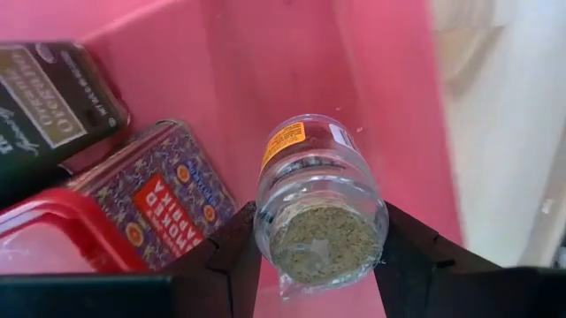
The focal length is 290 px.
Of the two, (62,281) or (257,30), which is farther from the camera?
(257,30)

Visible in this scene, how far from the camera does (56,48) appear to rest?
11.2 centimetres

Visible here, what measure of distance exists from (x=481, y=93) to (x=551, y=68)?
0.031 meters

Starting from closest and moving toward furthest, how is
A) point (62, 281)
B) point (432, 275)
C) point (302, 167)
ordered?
1. point (62, 281)
2. point (432, 275)
3. point (302, 167)

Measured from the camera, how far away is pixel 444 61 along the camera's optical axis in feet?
0.426

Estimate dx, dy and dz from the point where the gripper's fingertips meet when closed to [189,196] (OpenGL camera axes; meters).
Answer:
(-0.052, 0.004, -0.016)

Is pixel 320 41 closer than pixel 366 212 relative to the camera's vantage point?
No

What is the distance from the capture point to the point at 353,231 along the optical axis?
0.073m

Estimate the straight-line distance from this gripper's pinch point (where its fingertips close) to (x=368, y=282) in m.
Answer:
0.103

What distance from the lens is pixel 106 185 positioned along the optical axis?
0.292 feet

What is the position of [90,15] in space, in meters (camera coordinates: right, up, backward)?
(-0.087, 0.065, -0.126)

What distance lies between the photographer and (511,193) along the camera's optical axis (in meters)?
0.156

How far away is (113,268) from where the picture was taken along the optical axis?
0.084 metres

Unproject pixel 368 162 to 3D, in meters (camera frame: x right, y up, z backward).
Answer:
(0.043, 0.000, -0.150)

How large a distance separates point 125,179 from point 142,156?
0.014 meters

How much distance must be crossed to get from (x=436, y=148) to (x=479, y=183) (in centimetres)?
3.4

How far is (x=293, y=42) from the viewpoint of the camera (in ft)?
0.421

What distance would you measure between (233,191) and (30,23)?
0.397 feet

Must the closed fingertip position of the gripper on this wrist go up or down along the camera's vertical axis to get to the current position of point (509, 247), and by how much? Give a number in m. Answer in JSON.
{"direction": "down", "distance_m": 0.033}

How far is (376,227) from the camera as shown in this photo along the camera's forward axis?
75mm

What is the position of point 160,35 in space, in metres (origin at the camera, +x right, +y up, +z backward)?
(-0.057, 0.057, -0.129)

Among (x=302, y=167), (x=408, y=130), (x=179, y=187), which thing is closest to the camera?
(x=302, y=167)

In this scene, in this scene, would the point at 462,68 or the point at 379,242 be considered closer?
the point at 379,242

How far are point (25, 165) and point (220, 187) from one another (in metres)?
0.080

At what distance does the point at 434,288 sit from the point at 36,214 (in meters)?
0.098

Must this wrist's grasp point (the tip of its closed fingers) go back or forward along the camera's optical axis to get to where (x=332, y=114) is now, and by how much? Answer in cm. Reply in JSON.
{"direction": "forward", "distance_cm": 3.1}

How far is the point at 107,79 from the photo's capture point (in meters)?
0.137
